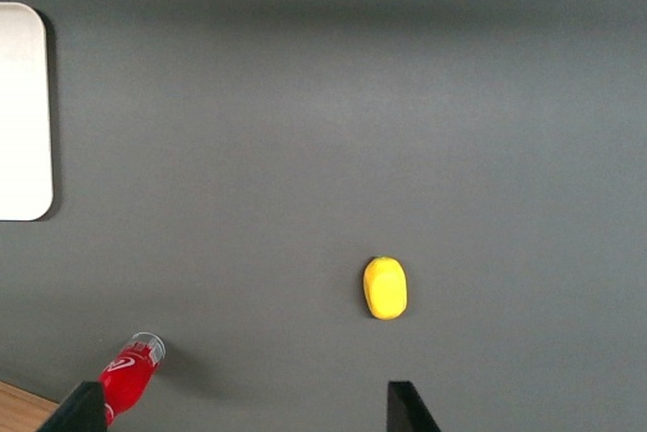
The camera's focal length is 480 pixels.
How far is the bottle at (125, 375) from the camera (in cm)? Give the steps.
True size ≈ 4.8 cm
Edges: (111, 363), (143, 390)
Size in pixels = sqrt((143 - 111)^2 + (390 - 363)^2) = 42 px
Distance = focal length * true size / size in pixels = 480 * 4.8 / 42 = 54.9 cm
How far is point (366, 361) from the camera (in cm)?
64.7
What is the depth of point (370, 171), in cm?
61.0
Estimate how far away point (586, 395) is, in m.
0.65
